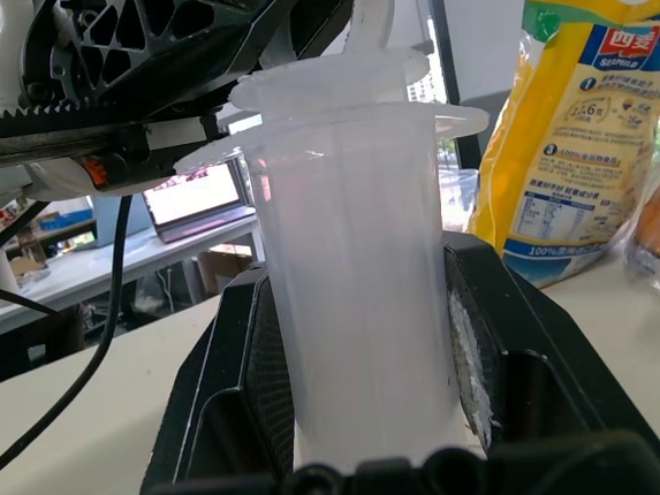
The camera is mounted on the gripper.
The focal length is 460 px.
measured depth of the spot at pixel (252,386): 6.4 cm
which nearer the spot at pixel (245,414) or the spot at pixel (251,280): The spot at pixel (245,414)
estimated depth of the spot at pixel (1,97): 12.5 cm
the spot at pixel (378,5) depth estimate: 7.7 cm
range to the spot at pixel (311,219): 7.5 cm
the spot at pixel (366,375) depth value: 7.9 cm
